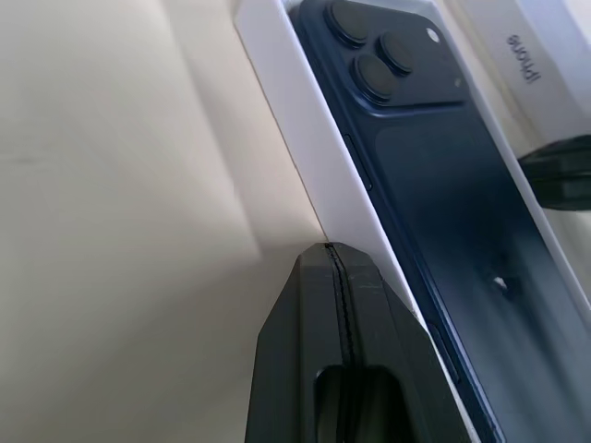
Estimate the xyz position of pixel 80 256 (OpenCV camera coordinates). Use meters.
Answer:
(-0.047, 0.007, 0.078)

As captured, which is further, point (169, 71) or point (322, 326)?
point (169, 71)

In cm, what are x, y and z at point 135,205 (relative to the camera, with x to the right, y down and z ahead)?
(-3.8, -0.4, 8.7)

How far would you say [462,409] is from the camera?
0.085 metres

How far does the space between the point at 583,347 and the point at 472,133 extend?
8.0 cm

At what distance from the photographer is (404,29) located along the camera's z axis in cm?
12.9

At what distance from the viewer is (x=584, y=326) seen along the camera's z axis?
0.399ft

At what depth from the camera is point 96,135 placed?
3.47 inches

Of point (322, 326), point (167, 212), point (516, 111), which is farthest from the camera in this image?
point (516, 111)

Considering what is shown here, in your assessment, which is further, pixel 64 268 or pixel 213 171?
pixel 213 171

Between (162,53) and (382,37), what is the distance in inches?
2.76

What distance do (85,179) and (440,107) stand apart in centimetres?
11.1

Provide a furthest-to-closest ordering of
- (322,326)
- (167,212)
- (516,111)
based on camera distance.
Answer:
(516,111), (167,212), (322,326)

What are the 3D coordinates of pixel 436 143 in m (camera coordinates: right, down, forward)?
(0.046, -0.026, 0.118)

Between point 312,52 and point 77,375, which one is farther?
point 312,52

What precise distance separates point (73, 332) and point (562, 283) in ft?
0.477

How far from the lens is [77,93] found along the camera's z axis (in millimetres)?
89

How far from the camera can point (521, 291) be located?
0.111 meters

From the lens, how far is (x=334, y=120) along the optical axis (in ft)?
0.337

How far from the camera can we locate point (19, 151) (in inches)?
3.12

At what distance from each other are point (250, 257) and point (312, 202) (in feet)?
0.082

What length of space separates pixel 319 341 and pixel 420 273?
4.4 cm

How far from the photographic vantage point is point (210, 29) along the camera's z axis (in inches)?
4.58
